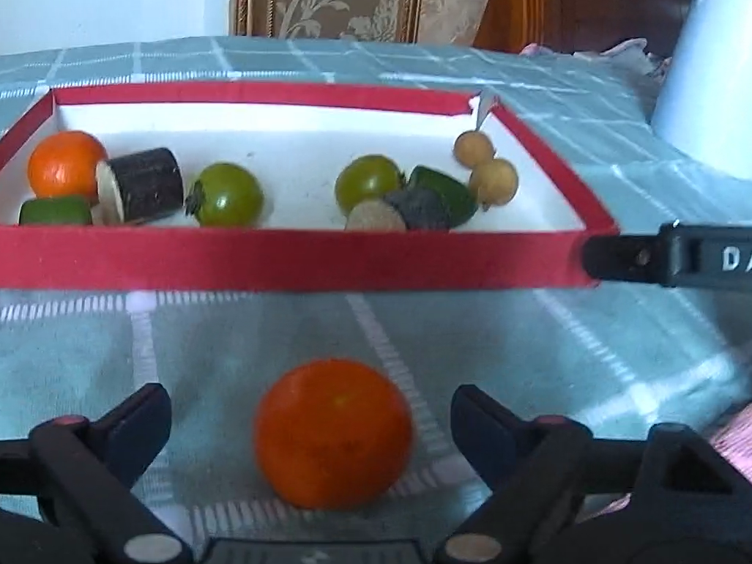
Width across the loose orange seen at <332, 433>, please. In mm, please.
=> 42
What depth does the camera see the loose orange seen at <332, 433> at? In mm, please.
=> 128
How far is the red tray seen at <255, 258> to the loose orange seen at <332, 433>? In mm, please.
=> 94
